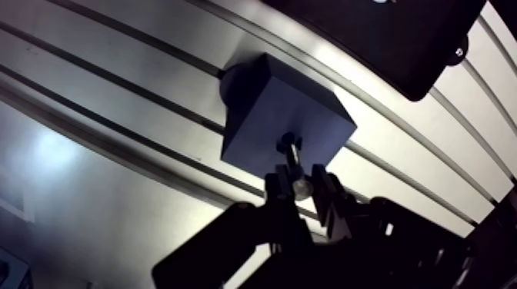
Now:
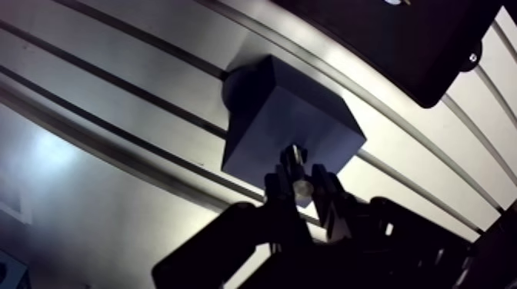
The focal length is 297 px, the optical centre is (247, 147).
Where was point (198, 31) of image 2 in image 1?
[195, 32]
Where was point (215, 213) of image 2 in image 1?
[214, 207]
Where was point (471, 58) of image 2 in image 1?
[458, 52]
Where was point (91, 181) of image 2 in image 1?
[93, 177]
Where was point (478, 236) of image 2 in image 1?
[473, 228]
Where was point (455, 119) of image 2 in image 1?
[443, 112]
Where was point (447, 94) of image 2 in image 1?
[435, 87]
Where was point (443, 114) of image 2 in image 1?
[431, 107]
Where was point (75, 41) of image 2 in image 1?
[77, 43]
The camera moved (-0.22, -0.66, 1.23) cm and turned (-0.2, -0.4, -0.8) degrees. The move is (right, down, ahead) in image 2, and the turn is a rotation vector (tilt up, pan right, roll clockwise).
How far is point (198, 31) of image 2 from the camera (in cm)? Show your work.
In image 1: (195, 32)
Lens distortion: too large to triangulate
Depth ≈ 22.2 cm
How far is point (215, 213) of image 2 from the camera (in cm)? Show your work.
In image 1: (214, 207)
Lens distortion: small
With the camera's turn undone = (214, 207) rotated by (0.2, 0.4, 0.8) degrees = (215, 205)
Shift in y = 205 - 213 = -8 px, too small to triangulate
Depth ≈ 31.0 cm
